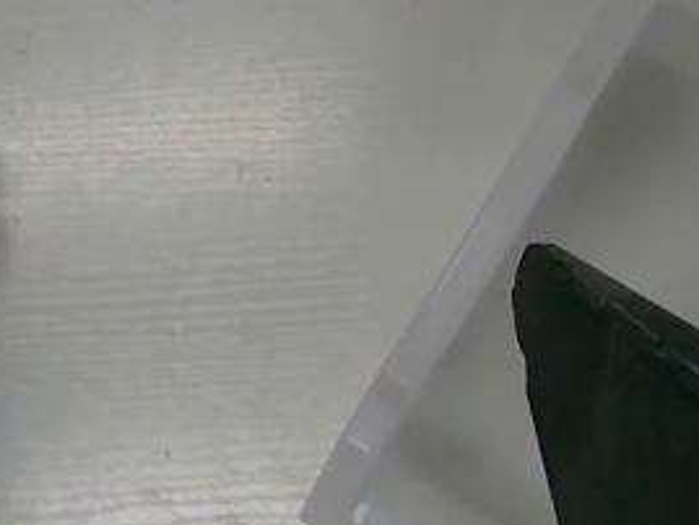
- Camera distance of the surface at (663, 440) in cm? Use a full sentence.
- Seen from the camera, the surface at (663, 440) lies at a depth of 10.1 centimetres.
- Give me the range from the camera to the surface at (679, 74). Answer in cm. Use a full sentence.
- The camera is separated from the surface at (679, 74) by 30.7 centimetres.
- How far from the camera would you say the surface at (63, 248) is in cm? Use a full sentence.
- From the look of it, the surface at (63, 248) is 34.4 centimetres from the camera.
- Which is the closer of the two, the surface at (591, 398) or the surface at (536, 146)? Use a full sentence.
- The nearer to the camera, of the surface at (591, 398) and the surface at (536, 146), is the surface at (591, 398).
